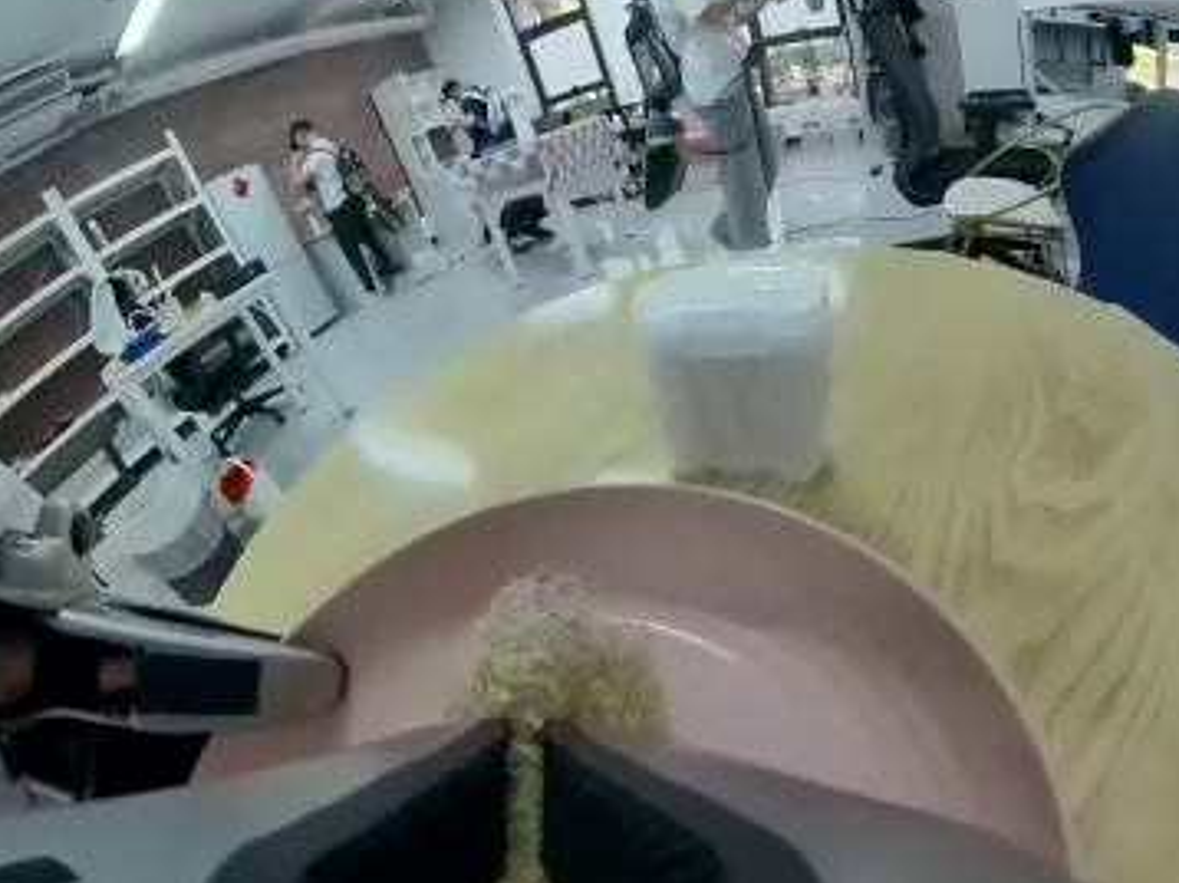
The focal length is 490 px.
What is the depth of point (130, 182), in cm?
285.3
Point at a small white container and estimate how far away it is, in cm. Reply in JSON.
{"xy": [739, 367], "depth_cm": 16.0}
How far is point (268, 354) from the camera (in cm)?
251.8
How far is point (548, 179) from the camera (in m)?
2.334
